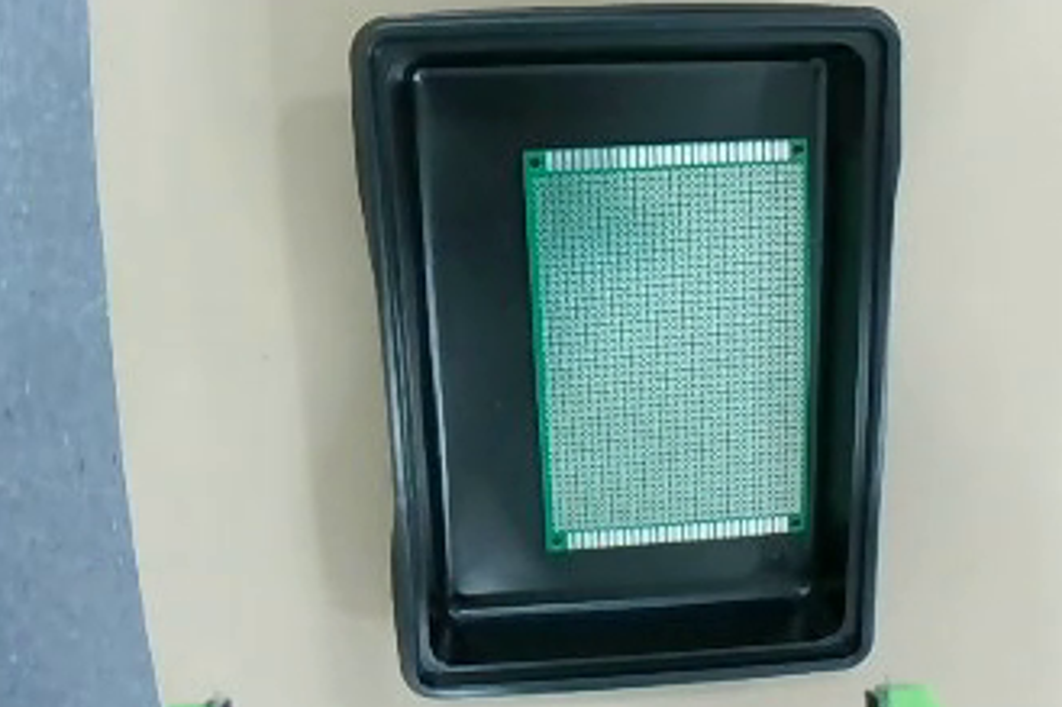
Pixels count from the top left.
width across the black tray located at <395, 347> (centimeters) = 13.1
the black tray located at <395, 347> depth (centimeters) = 29.3
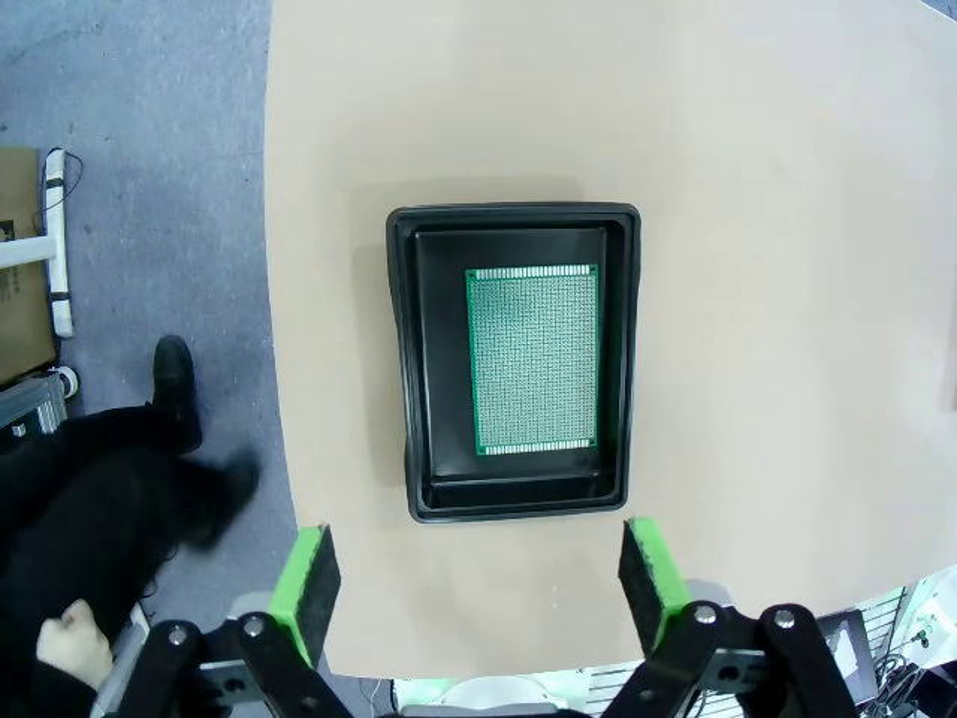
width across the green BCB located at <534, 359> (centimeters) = 7.9
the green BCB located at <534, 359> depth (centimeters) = 33.0
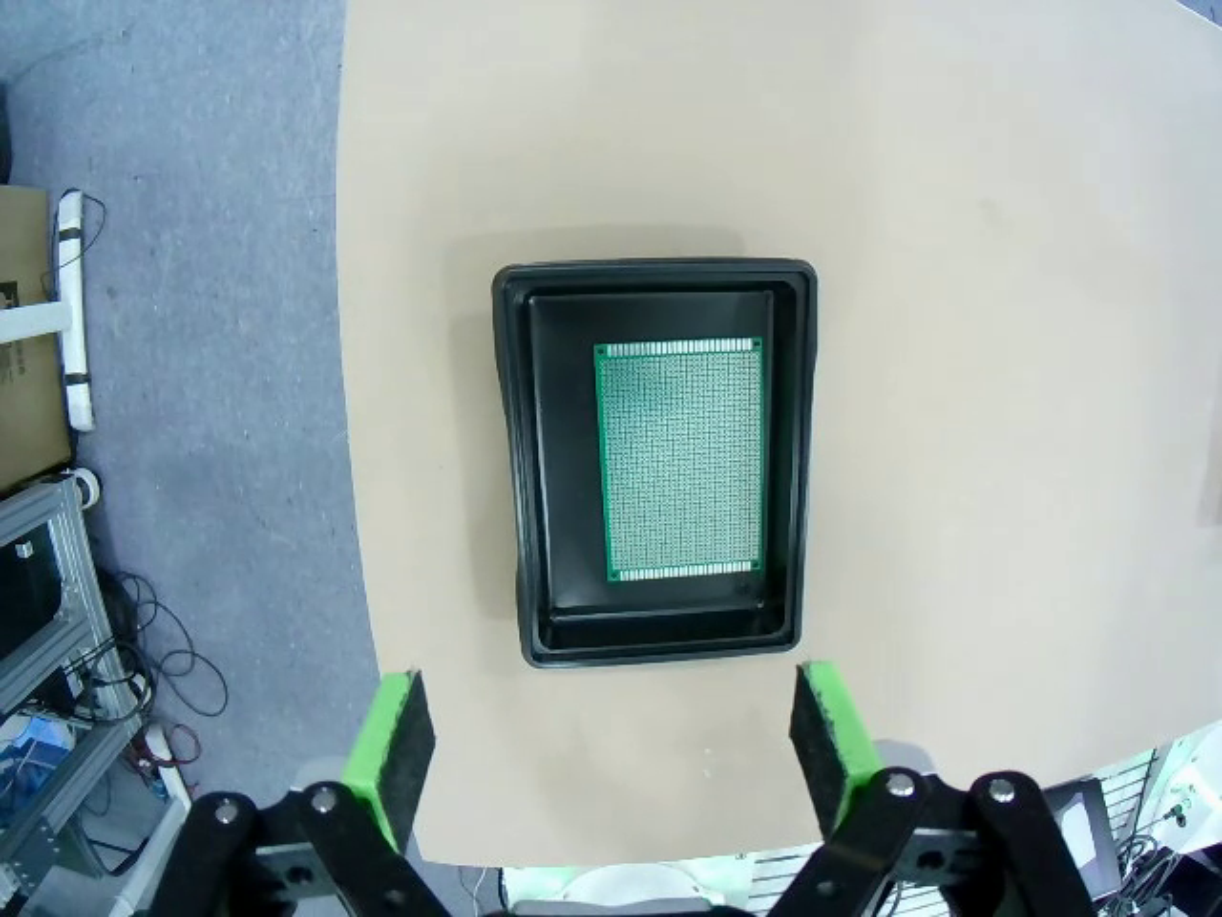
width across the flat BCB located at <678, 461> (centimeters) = 8.1
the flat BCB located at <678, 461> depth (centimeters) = 33.0
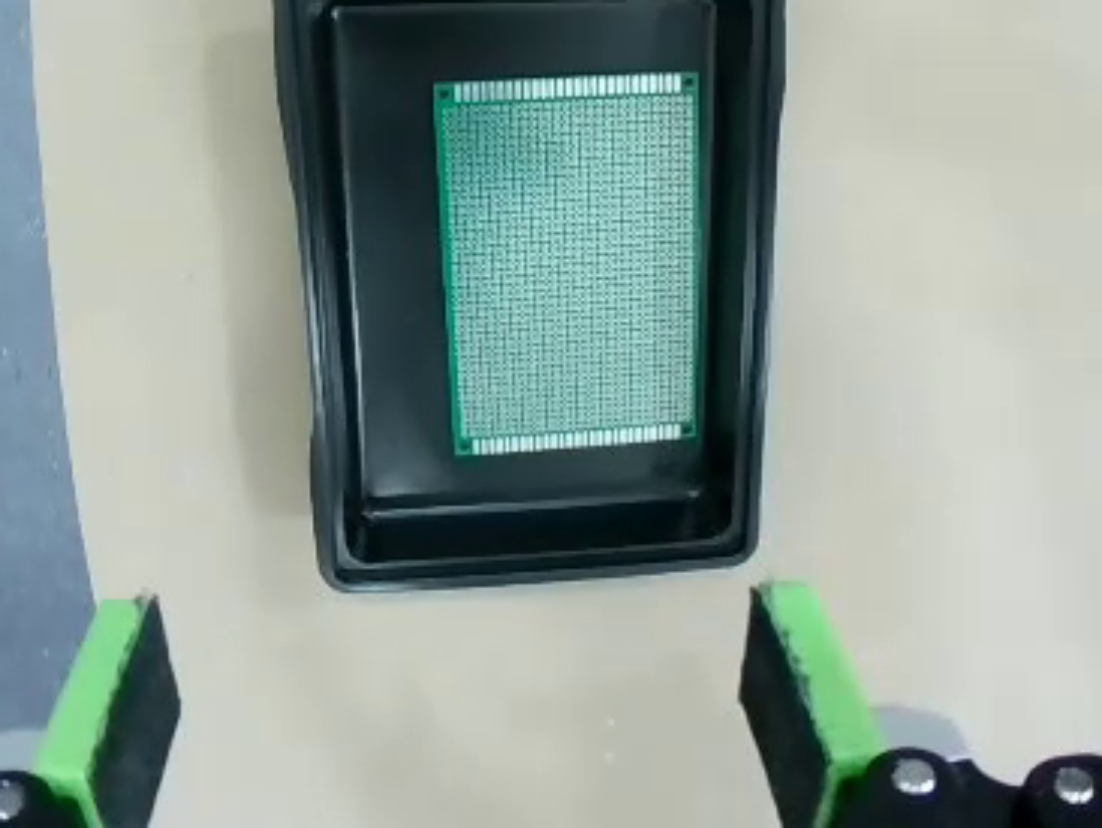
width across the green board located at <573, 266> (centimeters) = 8.0
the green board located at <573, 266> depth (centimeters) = 33.0
